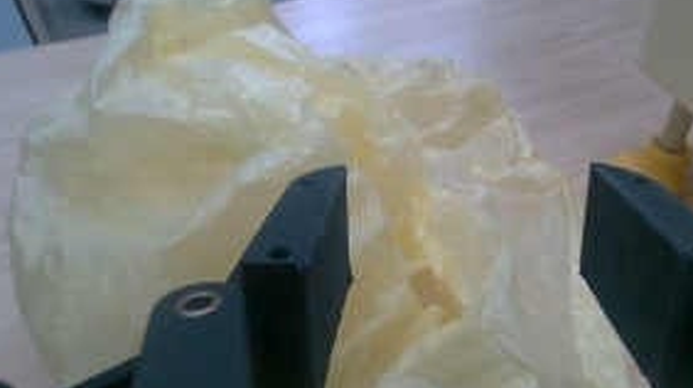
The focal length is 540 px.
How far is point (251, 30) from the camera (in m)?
0.165
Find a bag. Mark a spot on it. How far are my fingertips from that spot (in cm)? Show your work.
Where the fingertips would meet: pixel (459, 212), depth ≈ 11.4 cm
Bag: pixel (261, 151), depth ≈ 12.8 cm
Ahead = object depth - fingertip depth = 12.8 - 11.4 = 1.4 cm
Right of the fingertips ≈ -4.6 cm
Down from the fingertips ≈ -1.4 cm
Total distance = √(ahead² + right² + down²) = √(1.4² + (-4.6)² + (-1.4)²) = 5.0 cm
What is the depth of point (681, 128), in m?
0.282
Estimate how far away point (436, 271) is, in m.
0.188
